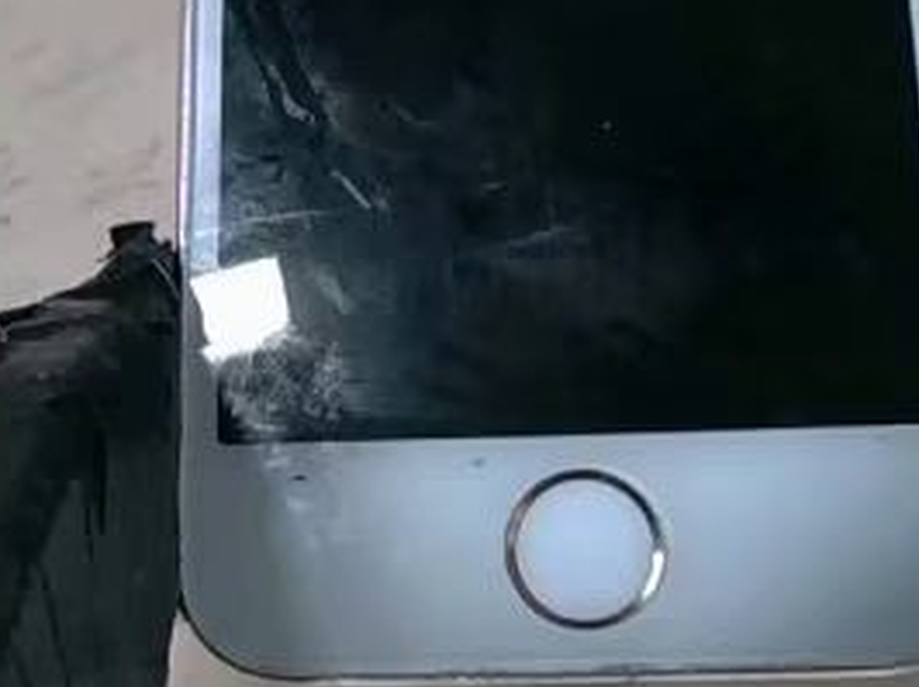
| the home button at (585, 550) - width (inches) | 0.4 |
